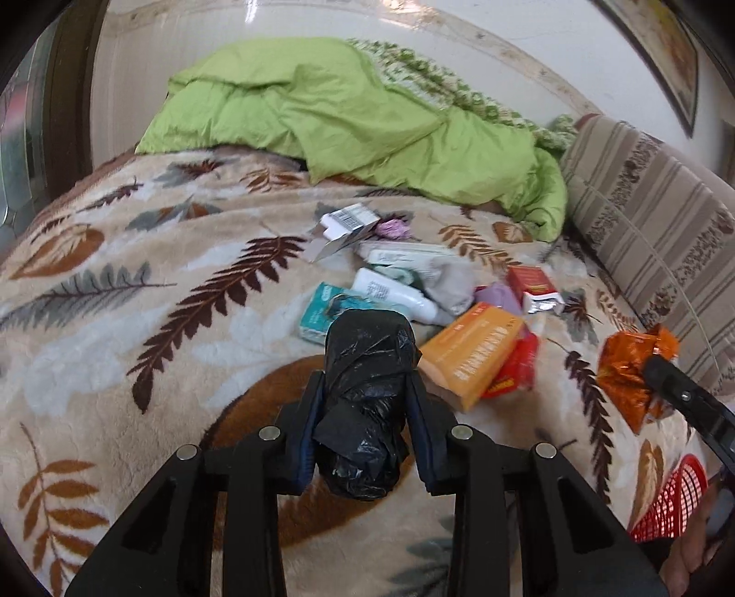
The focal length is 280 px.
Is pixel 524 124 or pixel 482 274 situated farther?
pixel 524 124

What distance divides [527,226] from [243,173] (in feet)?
2.09

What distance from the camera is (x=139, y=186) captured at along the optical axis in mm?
336

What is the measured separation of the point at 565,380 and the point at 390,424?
0.25 m

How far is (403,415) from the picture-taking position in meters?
0.10

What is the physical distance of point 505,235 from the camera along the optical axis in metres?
0.51

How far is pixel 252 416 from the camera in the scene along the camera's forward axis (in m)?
0.15

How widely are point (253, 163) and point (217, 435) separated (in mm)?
491

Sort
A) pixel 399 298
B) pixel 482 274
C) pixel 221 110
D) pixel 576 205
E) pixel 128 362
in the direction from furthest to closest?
pixel 576 205 → pixel 221 110 → pixel 482 274 → pixel 399 298 → pixel 128 362

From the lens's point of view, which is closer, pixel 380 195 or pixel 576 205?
pixel 380 195

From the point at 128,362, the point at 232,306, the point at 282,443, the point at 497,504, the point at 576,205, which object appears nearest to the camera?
the point at 497,504

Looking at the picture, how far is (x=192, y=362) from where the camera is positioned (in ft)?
0.53

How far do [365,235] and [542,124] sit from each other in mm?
1029

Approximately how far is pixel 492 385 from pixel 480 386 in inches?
0.64

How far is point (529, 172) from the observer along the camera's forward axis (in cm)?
60.9

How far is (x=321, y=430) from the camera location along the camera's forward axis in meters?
0.08

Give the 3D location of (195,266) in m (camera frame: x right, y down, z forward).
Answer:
(-0.159, -0.037, 0.228)

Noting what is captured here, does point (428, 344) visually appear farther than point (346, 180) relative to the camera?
No

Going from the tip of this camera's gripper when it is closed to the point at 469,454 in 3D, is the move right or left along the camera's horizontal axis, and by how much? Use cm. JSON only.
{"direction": "right", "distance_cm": 2.8}

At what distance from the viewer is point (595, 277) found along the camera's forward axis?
50.3 centimetres

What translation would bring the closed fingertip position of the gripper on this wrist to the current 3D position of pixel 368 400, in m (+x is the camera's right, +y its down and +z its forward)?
(0.001, -0.003, -0.039)

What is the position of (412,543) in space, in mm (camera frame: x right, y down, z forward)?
(24, 125, 108)

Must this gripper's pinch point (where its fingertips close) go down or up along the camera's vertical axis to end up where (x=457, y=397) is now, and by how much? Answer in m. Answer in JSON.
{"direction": "down", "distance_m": 0.022}

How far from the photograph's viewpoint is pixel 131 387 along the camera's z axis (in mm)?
128

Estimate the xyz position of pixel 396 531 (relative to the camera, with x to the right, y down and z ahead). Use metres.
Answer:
(0.016, 0.118, 0.113)

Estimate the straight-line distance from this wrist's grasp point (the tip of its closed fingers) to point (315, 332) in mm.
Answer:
75

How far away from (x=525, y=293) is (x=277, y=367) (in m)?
0.30
